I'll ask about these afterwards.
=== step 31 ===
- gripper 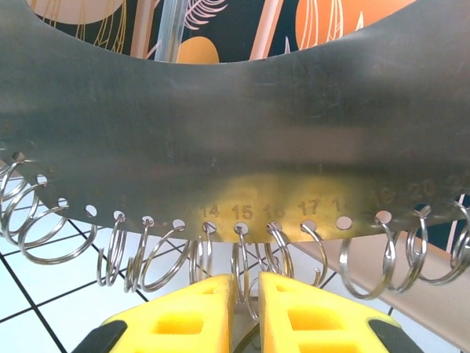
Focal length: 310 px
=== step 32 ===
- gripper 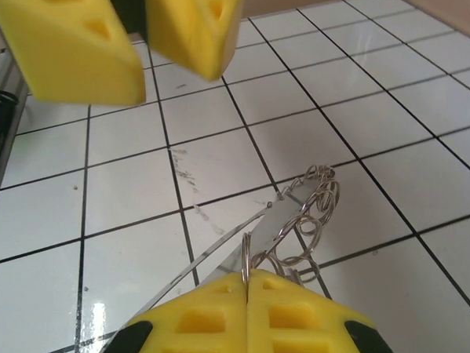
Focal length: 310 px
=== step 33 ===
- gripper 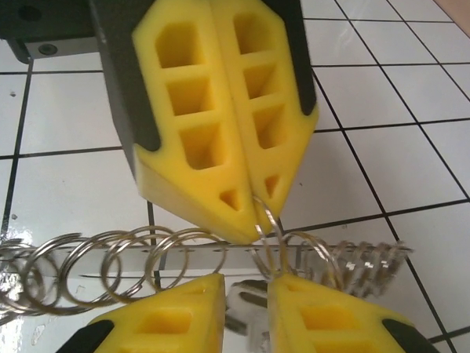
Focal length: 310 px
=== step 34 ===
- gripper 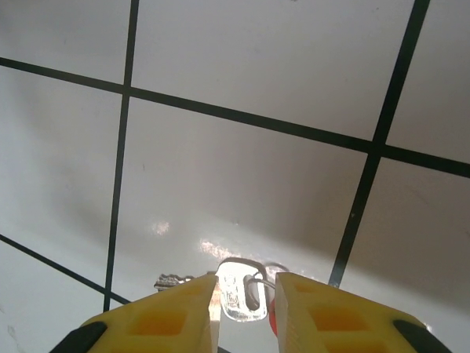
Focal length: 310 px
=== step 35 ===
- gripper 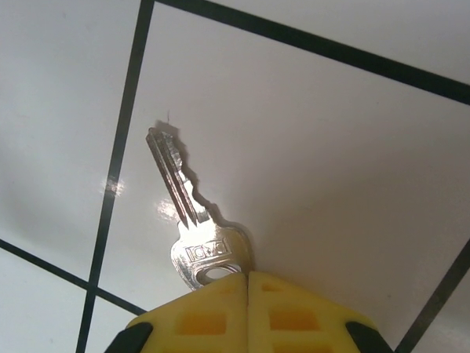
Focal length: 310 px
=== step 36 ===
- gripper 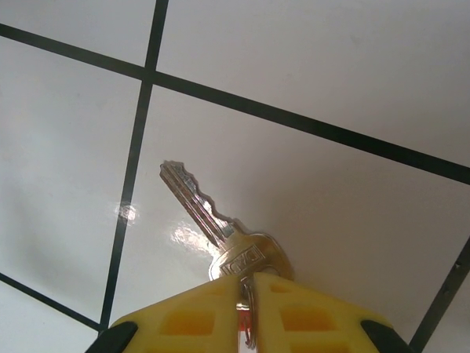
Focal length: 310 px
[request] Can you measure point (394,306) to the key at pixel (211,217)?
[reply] 2.3 inches.
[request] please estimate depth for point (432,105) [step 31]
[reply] 2.7 inches.
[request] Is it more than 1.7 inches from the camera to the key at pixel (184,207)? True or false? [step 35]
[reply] True.
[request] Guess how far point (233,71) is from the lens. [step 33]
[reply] 3.0 inches.
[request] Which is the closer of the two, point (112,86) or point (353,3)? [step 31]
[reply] Point (112,86).
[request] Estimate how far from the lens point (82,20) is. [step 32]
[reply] 3.0 inches.
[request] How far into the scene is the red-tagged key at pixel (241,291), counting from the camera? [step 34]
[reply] 4.9 inches.
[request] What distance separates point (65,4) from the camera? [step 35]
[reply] 3.4 inches.
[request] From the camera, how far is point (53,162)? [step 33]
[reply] 10.0 inches.
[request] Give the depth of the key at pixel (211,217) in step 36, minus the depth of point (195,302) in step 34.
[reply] 1.0 inches.
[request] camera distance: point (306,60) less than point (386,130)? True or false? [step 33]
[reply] True.
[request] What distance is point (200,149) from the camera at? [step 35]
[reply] 3.5 inches.
